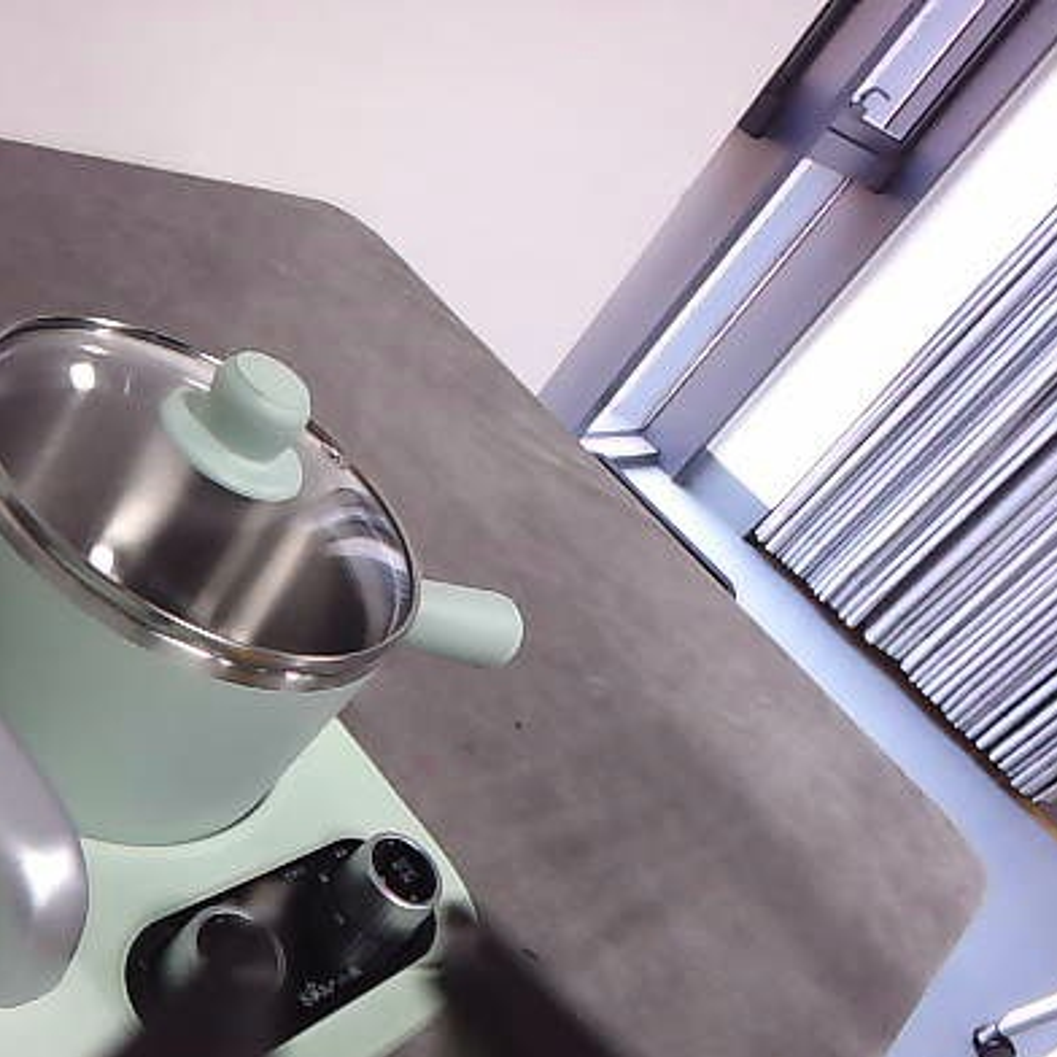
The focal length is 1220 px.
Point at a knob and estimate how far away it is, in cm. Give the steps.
Location: (384, 883)
Edge pixels: (335, 904), (439, 874)
Size in pixels = sqrt((439 - 335)^2 + (904 - 874)^2) = 108 px
Actual size ≈ 3.8 cm
Depth = focal length * actual size / size in pixels = 1220 * 3.8 / 108 = 42.9 cm
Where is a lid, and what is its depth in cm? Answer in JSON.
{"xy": [157, 473], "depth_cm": 36.7}
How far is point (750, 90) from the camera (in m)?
1.575
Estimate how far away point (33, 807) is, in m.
0.287
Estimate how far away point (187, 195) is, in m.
0.941
